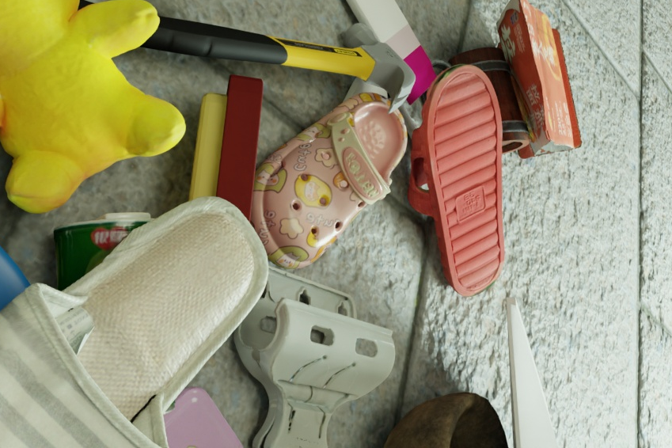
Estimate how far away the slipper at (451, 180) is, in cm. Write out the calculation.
Opposite edges: (461, 64), (464, 296)
Real size parallel to the image plane ≈ 24.2 cm
Apparent size = √((464 − 461)² + (296 − 64)²) = 232 px
Focal length ≈ 730 px
Distance = focal length × real size / apparent size = 730 × 24.2 / 232 = 76.1 cm
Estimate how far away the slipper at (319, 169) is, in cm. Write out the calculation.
Opposite edges: (260, 238), (398, 110)
Real size parallel to the image plane ≈ 15.9 cm
Apparent size = √((398 − 260)² + (238 − 110)²) = 188 px
Distance = focal length × real size / apparent size = 730 × 15.9 / 188 = 61.7 cm
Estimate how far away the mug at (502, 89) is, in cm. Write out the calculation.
Opposite edges: (474, 49), (505, 153)
Real size parallel to the image plane ≈ 12.4 cm
Apparent size = √((505 − 474)² + (153 − 49)²) = 109 px
Distance = focal length × real size / apparent size = 730 × 12.4 / 109 = 83.0 cm
